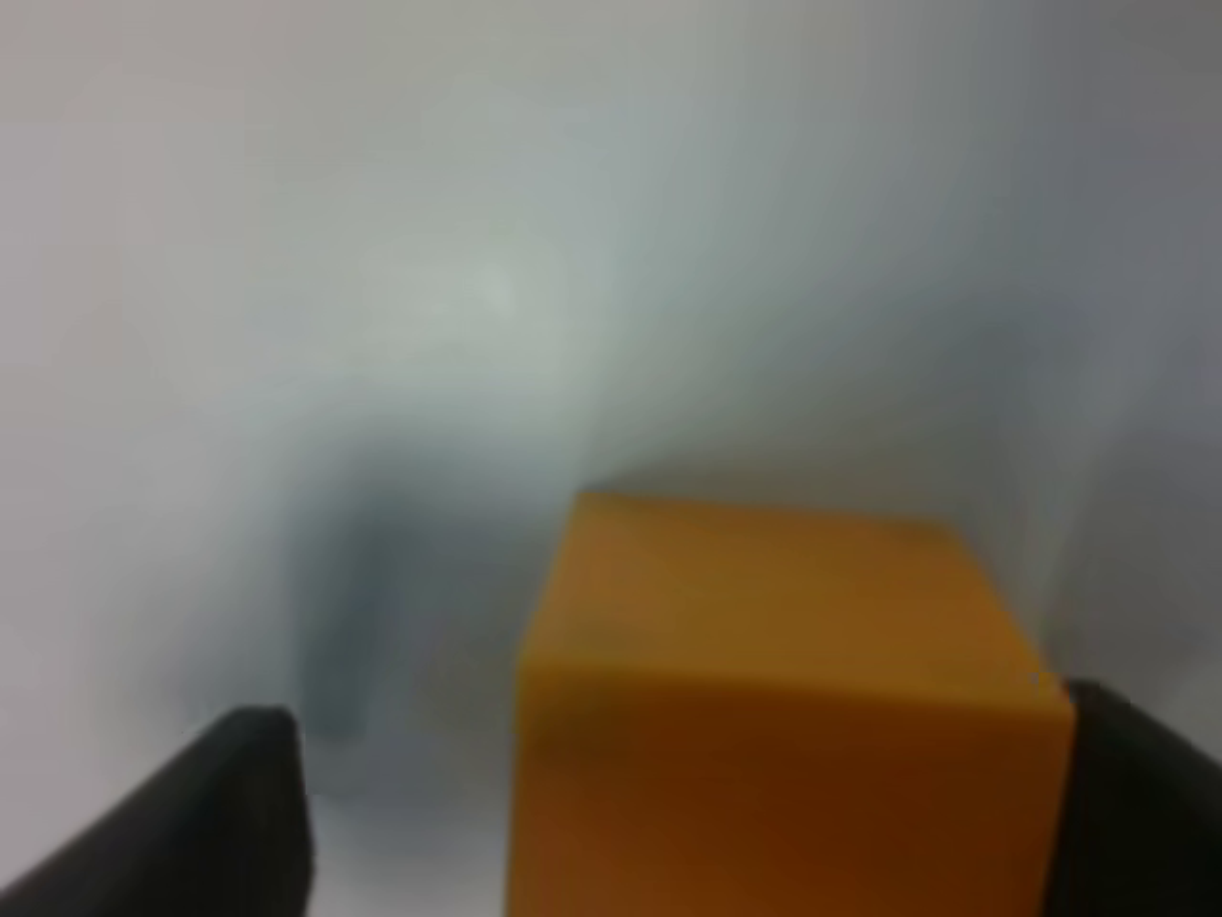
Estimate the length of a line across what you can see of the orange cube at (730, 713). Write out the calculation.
Real size ≈ 4.2 cm
Opposite edges: (519, 703), (1072, 731)
Apparent size = sqrt((1072 - 519)^2 + (731 - 703)^2) = 554 px
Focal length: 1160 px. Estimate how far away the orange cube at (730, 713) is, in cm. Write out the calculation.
Distance from the camera = focal length * real size / apparent size = 1160 * 4.2 / 554 = 8.8 cm
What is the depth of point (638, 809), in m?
0.091
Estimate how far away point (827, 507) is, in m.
0.118
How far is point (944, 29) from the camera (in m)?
0.107
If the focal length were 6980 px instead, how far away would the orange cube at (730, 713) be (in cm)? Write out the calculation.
Distance from the camera = focal length * real size / apparent size = 6980 * 4.2 / 554 = 52.9 cm
